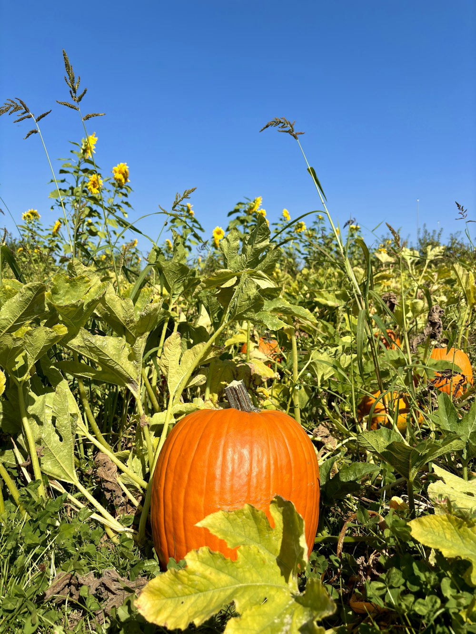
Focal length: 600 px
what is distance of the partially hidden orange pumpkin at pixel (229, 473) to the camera Roughly 1104 mm.
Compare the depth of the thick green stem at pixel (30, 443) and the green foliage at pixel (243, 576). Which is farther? The thick green stem.
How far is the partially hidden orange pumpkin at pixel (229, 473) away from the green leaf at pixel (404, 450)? Roughly 316 mm.
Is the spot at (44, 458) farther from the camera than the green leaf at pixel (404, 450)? Yep.
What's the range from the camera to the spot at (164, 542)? Roughly 1133 mm.
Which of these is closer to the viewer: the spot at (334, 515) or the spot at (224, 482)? The spot at (224, 482).
